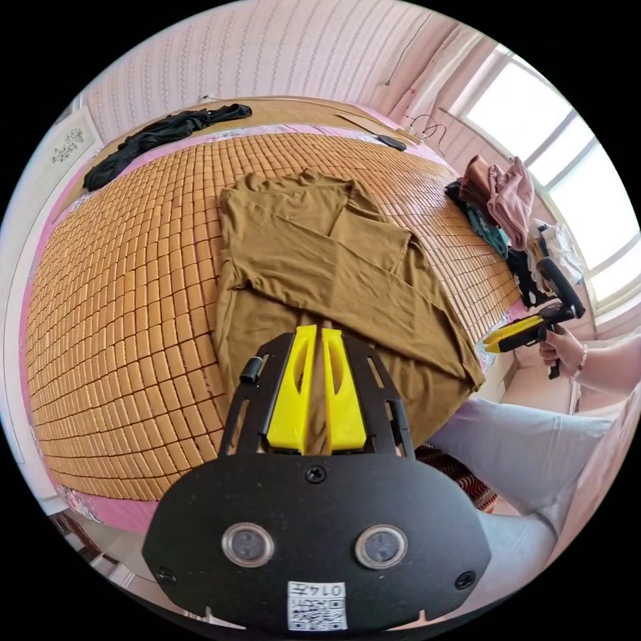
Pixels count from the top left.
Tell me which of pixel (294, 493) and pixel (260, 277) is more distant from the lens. pixel (260, 277)
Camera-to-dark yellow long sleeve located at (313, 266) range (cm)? 29.7 cm
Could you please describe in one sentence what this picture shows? A fisheye view shows a black gripper with yellow fingers in front of a brownish-yellow long-sleeved garment laid out on a tiled mat, with other clothes nearby and a hand holding a similar gripper on the right.
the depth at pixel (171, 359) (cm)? 21.4 cm
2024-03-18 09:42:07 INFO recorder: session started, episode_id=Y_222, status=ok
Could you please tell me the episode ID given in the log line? It is Y_222.
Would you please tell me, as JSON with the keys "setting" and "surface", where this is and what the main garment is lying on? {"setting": "a room with pale pink patterned walls and a bright window", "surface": "a bed-like surface covered with a brown mat of small rectangular tiles"}
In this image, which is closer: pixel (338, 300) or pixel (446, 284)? pixel (338, 300)
